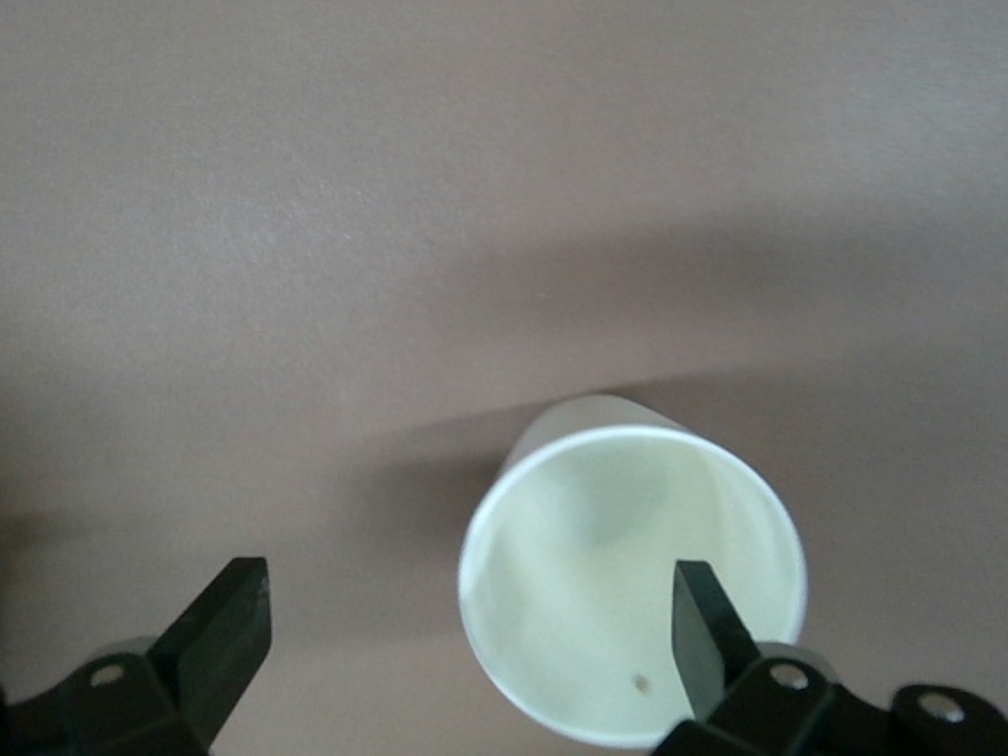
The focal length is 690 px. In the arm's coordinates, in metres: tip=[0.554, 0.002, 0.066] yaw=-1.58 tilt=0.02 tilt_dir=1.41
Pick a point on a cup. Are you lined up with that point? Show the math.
Cup: at (608, 491)
Where the gripper would land: (470, 598)
Offset right in the picture ≈ 0.041 m
Offset up in the picture ≈ 0.003 m
Picture right, in the arm's axes = (cos(yaw), sin(yaw)) = (cos(-1.58), sin(-1.58)) = (-0.009, -1.000)
Picture up, in the arm's axes = (-sin(yaw), cos(yaw)) = (1.000, -0.009)
Move = offset right × picture right + offset up × picture up = 0.041 × (-0.009, -1.000) + 0.003 × (1.000, -0.009) = (0.003, -0.041) m
Target = tip + move = (0.554, 0.002) + (0.003, -0.041) = (0.557, -0.039) m
Length of the move = √(0.003² + (-0.041)²) = 0.041 m
Lined up (within 0.02 m)? 0.041 ≥ 0.02, so no
